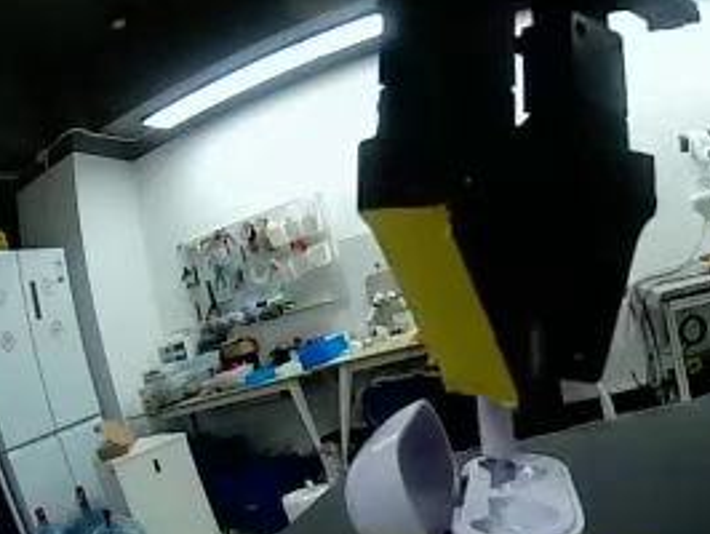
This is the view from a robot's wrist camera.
From the viewpoint of this photo, the thin white earbud near column 495, row 433 is 0.3 ft away.
Pixel column 660, row 265 and the domed lid near column 401, row 479 differ in depth, and the closer of them is the domed lid near column 401, row 479.
A straight line from pixel column 359, row 279 to the domed lid near column 401, row 479 would be 10.7 ft long.
Pixel column 359, row 279 appears at a camera distance of 11.0 ft.
Of pixel column 703, row 292 and pixel column 150, row 153, the lower depth value goes to pixel column 703, row 292.
Pixel column 361, row 343 appears at a camera distance of 10.3 ft.
The depth at pixel column 345, row 140 is 11.2 ft.
By my estimate, pixel column 236, row 54 is 10.6 ft from the camera.
